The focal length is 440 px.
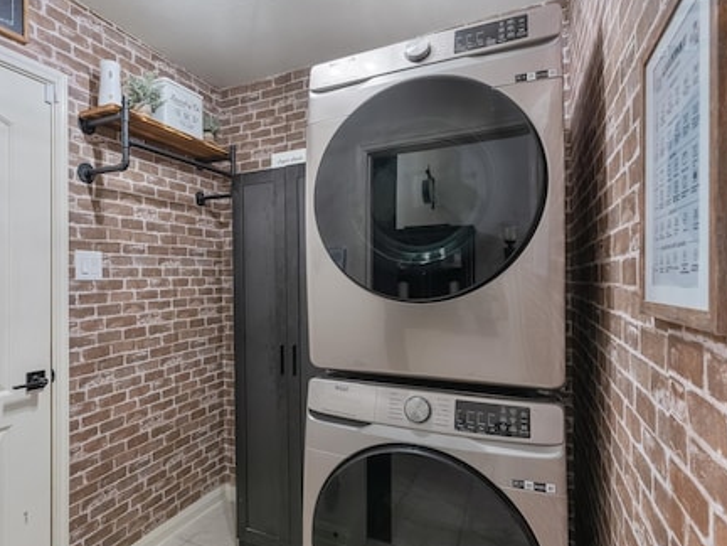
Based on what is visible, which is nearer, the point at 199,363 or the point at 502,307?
the point at 502,307

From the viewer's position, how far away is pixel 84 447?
1.84 metres

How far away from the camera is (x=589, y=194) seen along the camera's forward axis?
171 centimetres

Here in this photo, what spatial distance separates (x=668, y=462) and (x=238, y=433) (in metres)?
1.85

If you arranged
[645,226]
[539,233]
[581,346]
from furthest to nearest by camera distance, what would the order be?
[581,346], [539,233], [645,226]

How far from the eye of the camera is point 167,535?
228 centimetres

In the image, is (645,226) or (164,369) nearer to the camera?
(645,226)

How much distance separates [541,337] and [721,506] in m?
0.60

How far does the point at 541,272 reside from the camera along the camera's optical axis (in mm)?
1240

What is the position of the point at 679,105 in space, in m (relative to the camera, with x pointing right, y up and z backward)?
(0.49, 0.26, -0.79)

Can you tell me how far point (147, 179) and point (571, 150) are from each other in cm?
208

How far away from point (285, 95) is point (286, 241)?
48.2 inches

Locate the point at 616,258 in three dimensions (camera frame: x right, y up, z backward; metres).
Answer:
(0.65, 0.04, -1.28)

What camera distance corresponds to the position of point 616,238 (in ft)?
4.18

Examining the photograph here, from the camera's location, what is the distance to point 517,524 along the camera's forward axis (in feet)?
3.91

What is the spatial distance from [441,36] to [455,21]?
4.10 ft

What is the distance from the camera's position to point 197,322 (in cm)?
260

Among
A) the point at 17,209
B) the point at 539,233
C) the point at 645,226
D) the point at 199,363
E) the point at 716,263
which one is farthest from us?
the point at 199,363

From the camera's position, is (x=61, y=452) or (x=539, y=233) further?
(x=61, y=452)

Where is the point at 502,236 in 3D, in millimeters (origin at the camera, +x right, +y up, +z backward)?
(356, 95, -1259)

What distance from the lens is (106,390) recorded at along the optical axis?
1.97 m

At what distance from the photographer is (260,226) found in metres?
2.17

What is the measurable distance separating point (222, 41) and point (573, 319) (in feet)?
7.47
